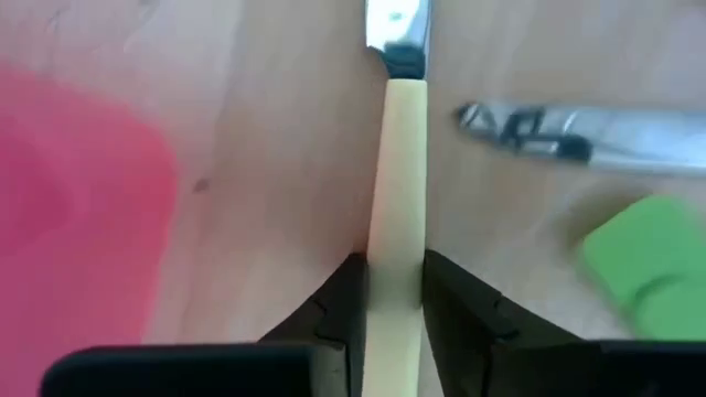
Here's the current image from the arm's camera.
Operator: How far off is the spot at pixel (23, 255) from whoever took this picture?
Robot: Around 11.0 centimetres
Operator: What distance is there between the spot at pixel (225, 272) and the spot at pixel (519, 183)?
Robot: Around 9.1 centimetres
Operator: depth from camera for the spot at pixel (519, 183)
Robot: Around 10.2 centimetres
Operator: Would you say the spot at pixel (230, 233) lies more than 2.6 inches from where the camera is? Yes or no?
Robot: Yes
